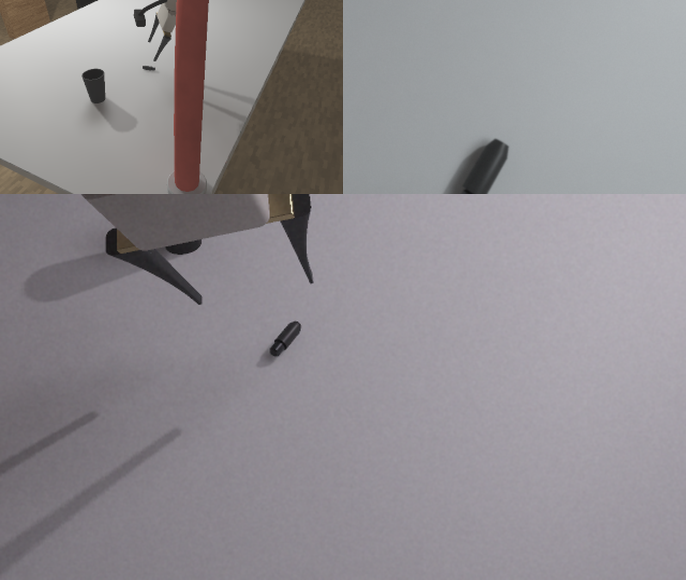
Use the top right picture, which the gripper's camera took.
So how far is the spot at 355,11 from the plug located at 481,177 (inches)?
Around 5.0in.
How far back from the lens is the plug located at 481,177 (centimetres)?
Roughly 18.9cm.
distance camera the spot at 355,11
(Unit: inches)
It's roughly 7.5in from the lens.
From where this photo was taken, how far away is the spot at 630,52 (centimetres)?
Depth: 25.2cm.
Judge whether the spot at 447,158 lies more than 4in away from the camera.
yes
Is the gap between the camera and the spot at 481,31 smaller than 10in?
yes
